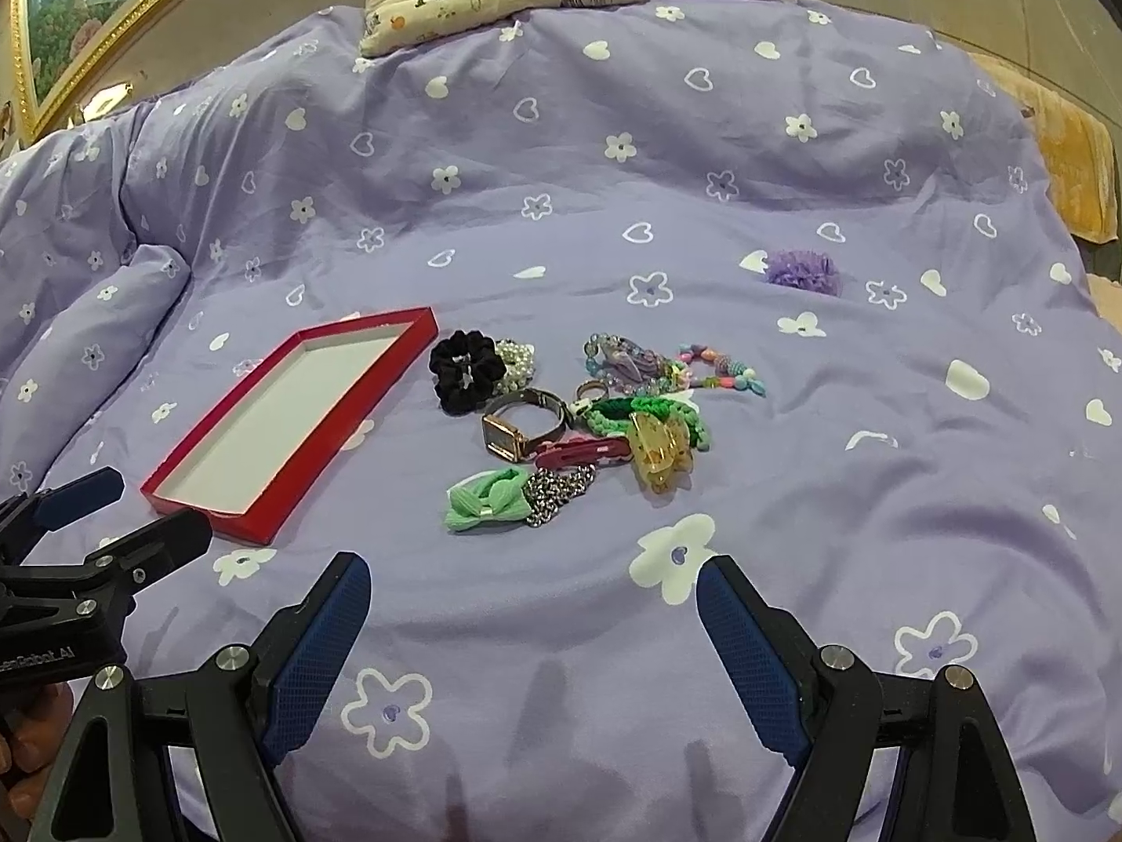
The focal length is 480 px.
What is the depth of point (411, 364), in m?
0.441
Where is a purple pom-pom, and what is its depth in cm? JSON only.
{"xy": [802, 271], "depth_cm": 37.0}
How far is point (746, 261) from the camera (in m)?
0.459
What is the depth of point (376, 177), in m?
0.607
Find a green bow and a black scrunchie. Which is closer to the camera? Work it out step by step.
Green bow: pixel (488, 506), depth: about 25.7 cm
Black scrunchie: pixel (464, 368), depth: about 38.0 cm
Comparison: 25.7 < 38.0
Answer: green bow
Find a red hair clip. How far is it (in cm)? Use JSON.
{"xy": [587, 451], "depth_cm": 29.0}
